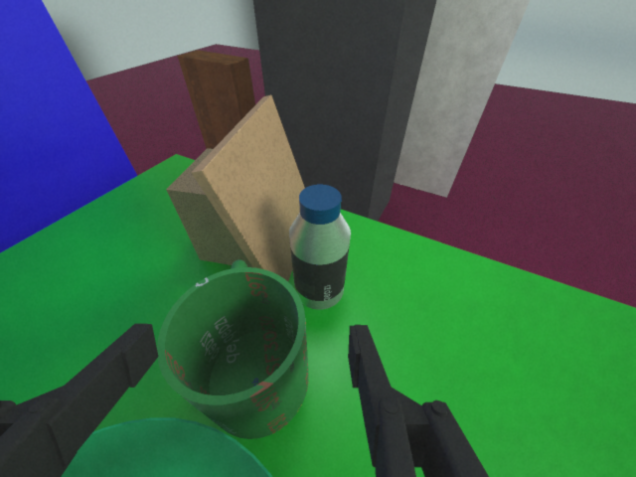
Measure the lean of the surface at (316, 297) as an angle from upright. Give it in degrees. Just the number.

0

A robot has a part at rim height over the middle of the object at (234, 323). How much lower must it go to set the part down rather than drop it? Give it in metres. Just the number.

0.082

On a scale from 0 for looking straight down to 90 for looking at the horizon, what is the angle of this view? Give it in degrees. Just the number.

44

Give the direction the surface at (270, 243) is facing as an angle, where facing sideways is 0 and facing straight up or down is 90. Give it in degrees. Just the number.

16

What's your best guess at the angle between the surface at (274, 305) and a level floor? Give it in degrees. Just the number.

90

